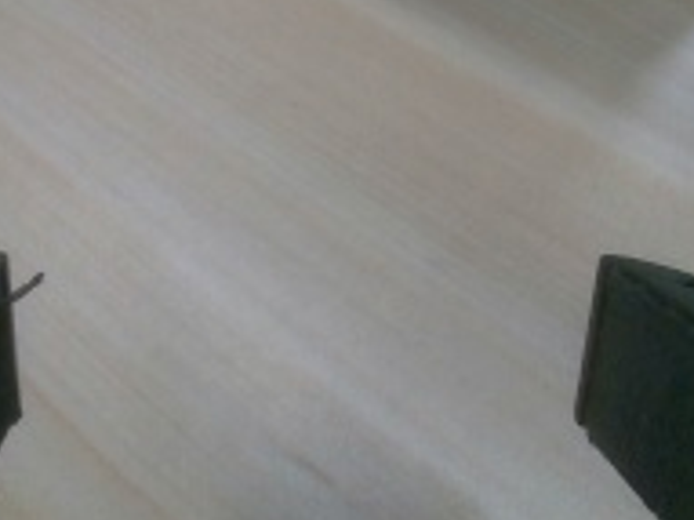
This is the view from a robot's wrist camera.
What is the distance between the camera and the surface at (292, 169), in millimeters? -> 172mm.
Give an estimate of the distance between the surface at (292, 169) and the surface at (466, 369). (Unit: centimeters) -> 5.6cm.
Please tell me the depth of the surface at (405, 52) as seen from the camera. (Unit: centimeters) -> 19.1cm.
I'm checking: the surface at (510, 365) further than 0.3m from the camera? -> No.
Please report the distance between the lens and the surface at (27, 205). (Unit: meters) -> 0.162m.
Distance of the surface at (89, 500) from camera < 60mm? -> No.
